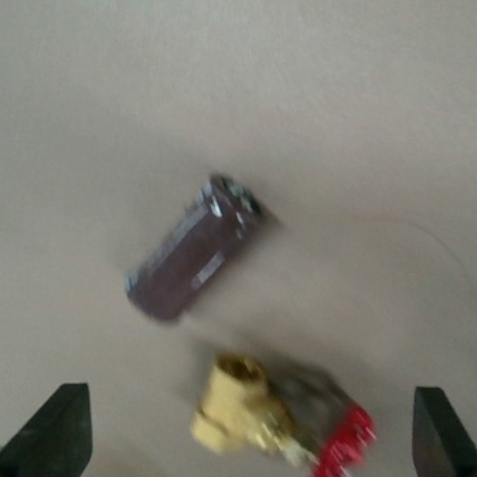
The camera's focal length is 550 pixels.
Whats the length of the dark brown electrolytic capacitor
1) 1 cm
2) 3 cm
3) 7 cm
3
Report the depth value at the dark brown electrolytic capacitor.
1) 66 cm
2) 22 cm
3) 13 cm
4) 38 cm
2
